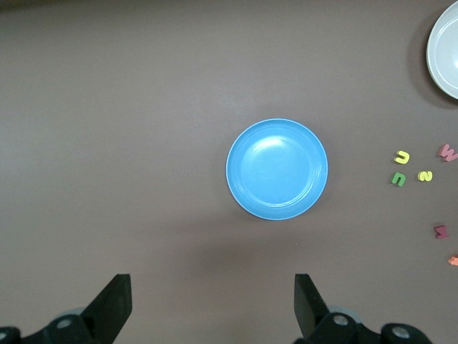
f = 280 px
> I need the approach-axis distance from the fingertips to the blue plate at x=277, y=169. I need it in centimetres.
Something like 39.6 centimetres.
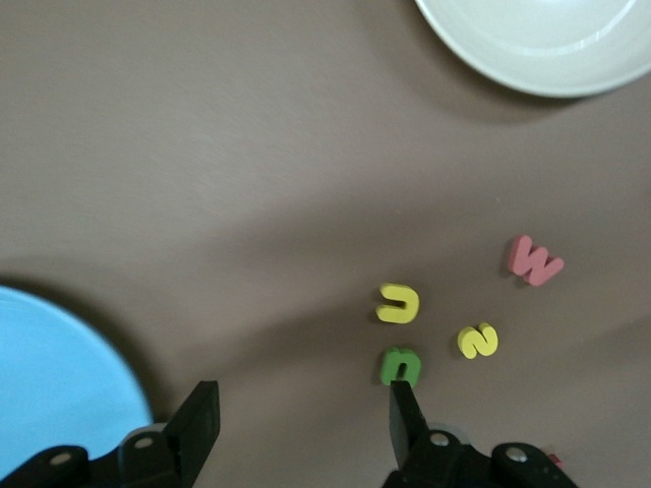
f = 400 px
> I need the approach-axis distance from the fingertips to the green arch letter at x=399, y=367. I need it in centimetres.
Something like 9.5 centimetres.
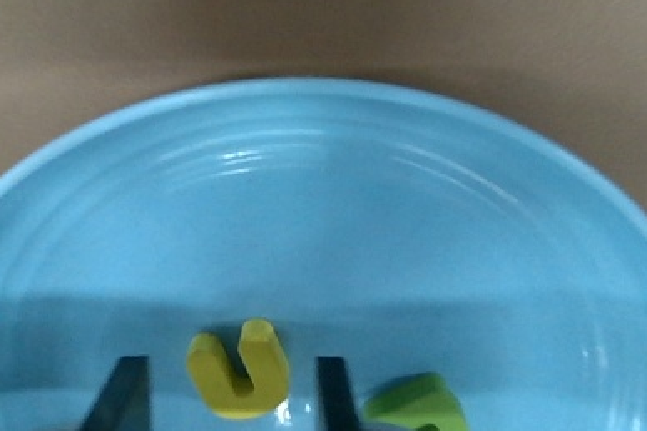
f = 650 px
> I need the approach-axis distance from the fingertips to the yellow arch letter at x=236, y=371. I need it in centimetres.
Something like 0.7 centimetres.
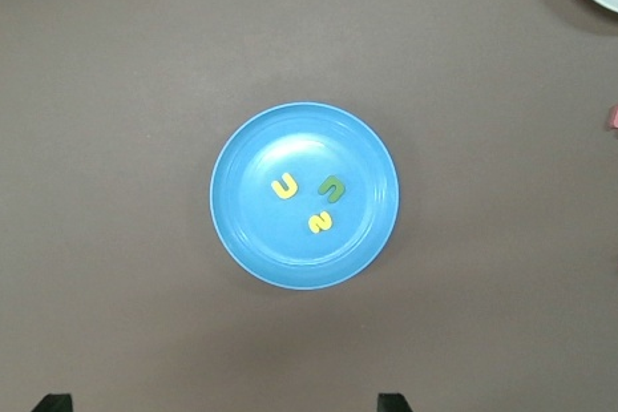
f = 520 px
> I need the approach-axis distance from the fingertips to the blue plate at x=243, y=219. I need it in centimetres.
Something like 39.9 centimetres.
